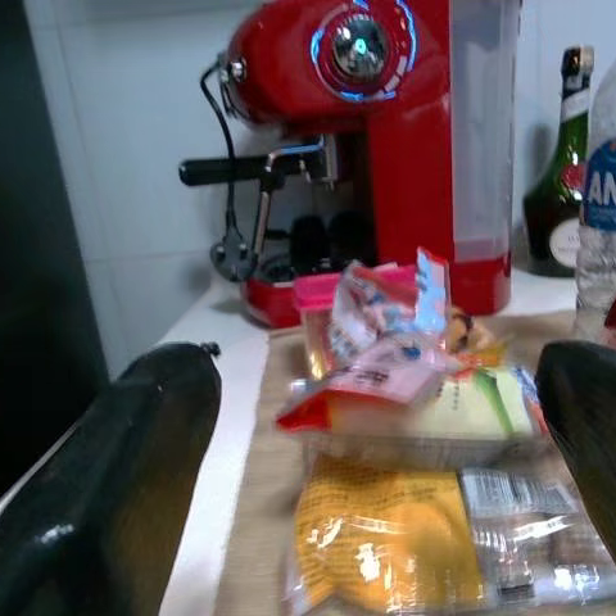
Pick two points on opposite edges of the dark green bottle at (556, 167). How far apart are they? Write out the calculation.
Actual size ≈ 22.7 cm
Endpoints: (544, 274), (570, 48)
Size in pixels = √((570 − 544)² + (274 − 48)²) = 227 px
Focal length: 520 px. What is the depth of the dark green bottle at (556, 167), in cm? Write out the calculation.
Depth = focal length × actual size / size in pixels = 520 × 22.7 / 227 = 52.0 cm
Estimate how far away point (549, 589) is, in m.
0.156
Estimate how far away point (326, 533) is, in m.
0.170
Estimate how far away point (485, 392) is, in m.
0.178
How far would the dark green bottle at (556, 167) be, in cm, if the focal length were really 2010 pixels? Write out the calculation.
Depth = focal length × actual size / size in pixels = 2010 × 22.7 / 227 = 201.0 cm
